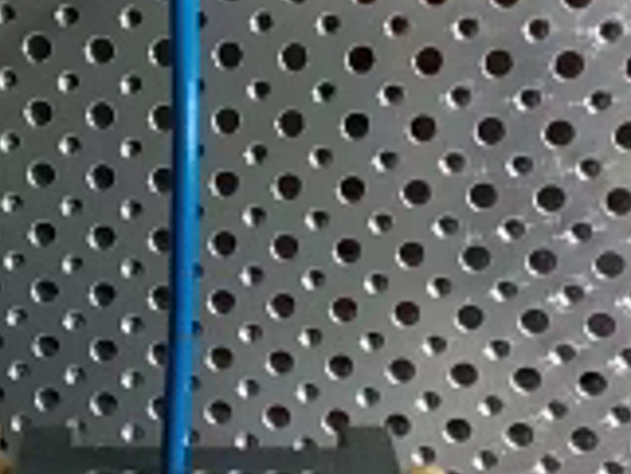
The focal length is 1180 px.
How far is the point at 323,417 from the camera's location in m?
0.398

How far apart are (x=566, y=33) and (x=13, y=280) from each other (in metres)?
0.190

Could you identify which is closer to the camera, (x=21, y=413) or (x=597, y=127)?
(x=597, y=127)

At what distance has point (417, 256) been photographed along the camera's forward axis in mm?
385

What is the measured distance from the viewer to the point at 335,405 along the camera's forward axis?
396 mm

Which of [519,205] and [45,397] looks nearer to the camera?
[519,205]

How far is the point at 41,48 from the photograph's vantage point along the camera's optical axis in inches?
14.56

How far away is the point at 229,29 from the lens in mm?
363

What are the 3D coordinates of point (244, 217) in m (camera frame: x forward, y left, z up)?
(0.379, 0.023, 0.006)

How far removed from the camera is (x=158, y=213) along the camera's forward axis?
1.245ft

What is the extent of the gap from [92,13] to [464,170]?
0.124m

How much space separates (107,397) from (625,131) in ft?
0.618

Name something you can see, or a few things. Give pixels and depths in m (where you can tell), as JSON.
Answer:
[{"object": "blue cable", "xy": [182, 166]}, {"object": "perforated table", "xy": [625, 225], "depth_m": 0.375}]

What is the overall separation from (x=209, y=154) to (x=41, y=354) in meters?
0.092

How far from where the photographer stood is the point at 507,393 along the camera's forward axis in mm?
392

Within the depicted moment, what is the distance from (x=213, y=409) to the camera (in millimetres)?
403

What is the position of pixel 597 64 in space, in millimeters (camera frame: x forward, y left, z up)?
(362, -82, 50)
